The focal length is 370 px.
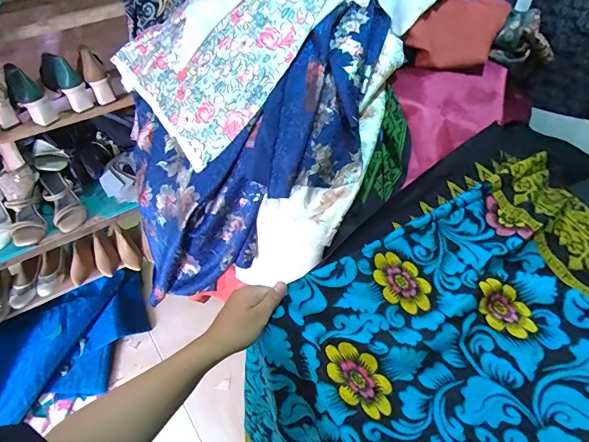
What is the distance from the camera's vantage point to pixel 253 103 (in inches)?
25.88

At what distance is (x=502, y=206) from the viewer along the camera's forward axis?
2.040 feet

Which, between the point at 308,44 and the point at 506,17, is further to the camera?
the point at 506,17

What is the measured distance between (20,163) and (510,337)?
1.22 meters

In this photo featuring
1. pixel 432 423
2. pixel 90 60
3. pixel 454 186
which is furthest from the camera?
pixel 90 60

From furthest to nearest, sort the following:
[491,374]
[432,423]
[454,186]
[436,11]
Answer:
[436,11], [454,186], [491,374], [432,423]

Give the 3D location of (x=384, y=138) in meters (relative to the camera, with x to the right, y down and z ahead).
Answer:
(0.152, -0.144, 0.669)

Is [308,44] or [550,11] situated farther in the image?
[550,11]

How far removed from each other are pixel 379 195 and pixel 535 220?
223 mm

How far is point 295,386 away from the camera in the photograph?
45.5 centimetres

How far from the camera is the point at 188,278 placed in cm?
85.2

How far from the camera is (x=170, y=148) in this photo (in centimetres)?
72.6

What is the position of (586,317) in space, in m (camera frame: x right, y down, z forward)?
(0.382, 0.128, 0.545)

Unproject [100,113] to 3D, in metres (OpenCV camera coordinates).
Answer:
(-0.525, -0.293, 0.946)

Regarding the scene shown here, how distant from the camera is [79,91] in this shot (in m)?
0.87

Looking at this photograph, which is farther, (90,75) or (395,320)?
(90,75)

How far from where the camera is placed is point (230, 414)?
4.157 feet

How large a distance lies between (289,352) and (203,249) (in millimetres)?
402

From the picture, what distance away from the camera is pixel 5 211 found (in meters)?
0.93

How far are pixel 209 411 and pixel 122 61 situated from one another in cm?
111.9

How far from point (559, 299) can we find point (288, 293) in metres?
0.38

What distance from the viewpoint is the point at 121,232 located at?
1.39 meters

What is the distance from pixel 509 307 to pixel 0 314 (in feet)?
4.71
